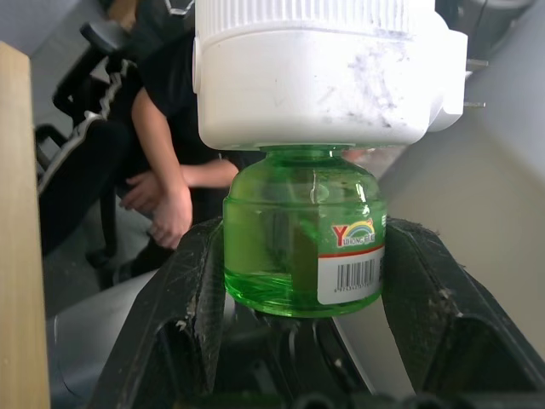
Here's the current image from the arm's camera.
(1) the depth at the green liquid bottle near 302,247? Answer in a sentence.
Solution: It's roughly 3.0 inches from the lens.
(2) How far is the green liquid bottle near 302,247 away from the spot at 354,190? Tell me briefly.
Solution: Around 0.7 inches, point to point.
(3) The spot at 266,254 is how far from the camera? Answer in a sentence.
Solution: Its depth is about 3.1 inches.
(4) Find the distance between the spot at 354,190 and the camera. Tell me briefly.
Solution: Maybe 3.0 inches.
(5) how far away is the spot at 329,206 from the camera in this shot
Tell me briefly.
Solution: 2.9 inches from the camera.
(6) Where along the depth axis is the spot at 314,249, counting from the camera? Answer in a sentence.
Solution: The camera is 2.9 inches from the spot at 314,249.
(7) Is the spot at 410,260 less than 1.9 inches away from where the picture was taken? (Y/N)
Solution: N.
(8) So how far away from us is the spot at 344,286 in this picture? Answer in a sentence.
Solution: It's about 3.0 inches away.
